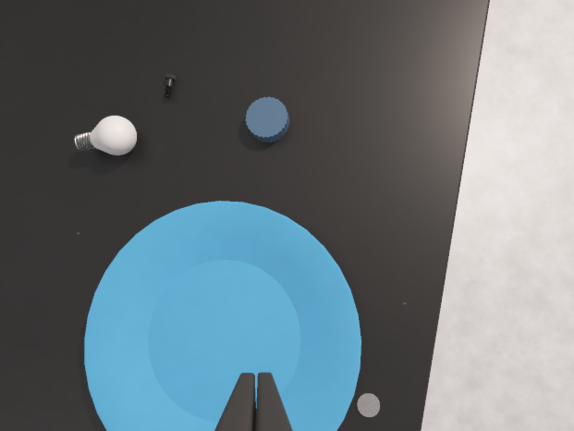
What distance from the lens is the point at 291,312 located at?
0.386 meters

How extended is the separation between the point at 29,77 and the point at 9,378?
1.027 feet

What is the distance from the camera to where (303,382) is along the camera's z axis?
0.371 metres

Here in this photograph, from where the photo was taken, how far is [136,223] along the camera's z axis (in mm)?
425

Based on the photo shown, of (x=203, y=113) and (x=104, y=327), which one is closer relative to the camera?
(x=104, y=327)

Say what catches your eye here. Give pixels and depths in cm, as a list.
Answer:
- bolt (169, 83): 43.7 cm
- cap (267, 119): 40.8 cm
- plate (220, 325): 39.3 cm
- coin (368, 405): 36.6 cm
- bulb (109, 136): 40.4 cm

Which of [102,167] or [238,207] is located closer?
[238,207]

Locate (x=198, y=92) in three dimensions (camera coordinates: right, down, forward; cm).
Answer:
(-9.1, -12.6, 43.9)

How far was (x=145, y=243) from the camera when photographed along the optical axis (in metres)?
0.401

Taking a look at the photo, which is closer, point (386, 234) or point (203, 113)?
point (386, 234)

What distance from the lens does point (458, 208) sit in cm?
119.2

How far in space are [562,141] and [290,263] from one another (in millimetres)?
1129

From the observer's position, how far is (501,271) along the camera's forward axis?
1.150m

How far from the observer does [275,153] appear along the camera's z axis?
0.417m

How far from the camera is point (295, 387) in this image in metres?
0.372

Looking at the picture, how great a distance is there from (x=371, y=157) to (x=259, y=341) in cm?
19.8

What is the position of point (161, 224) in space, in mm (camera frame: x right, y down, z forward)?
(-117, 8, 400)

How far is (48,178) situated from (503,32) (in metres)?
1.299
